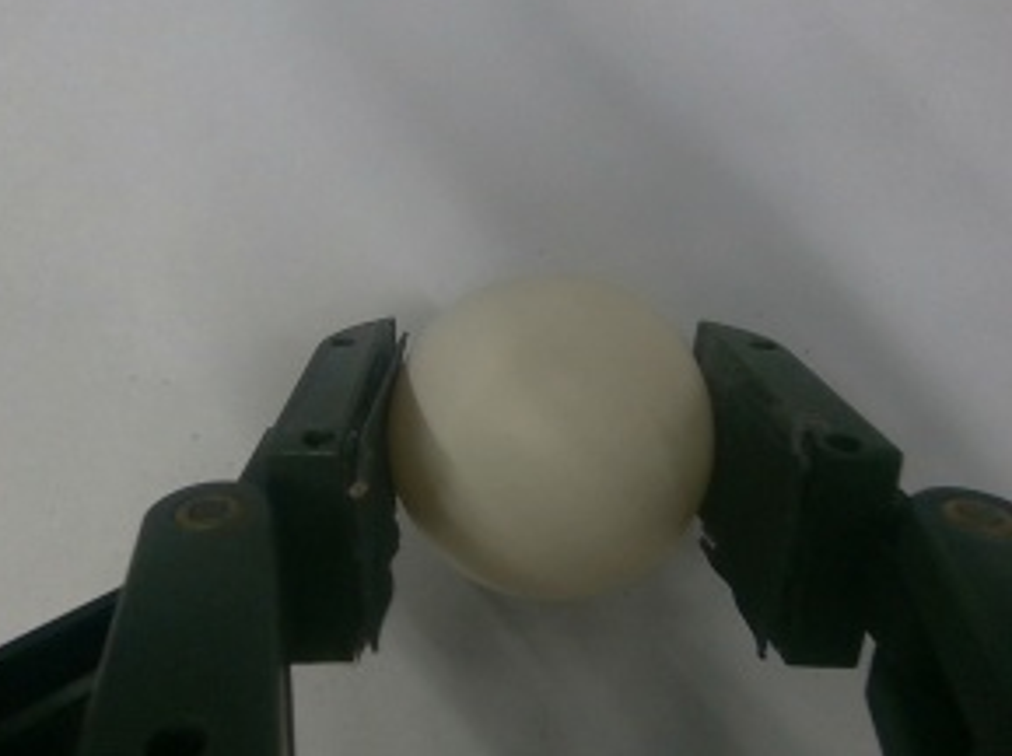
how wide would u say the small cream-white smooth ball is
3.3 centimetres.
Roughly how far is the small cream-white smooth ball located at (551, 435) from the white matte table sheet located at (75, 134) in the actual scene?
10.4 centimetres.
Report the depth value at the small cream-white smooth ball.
7.0 centimetres.
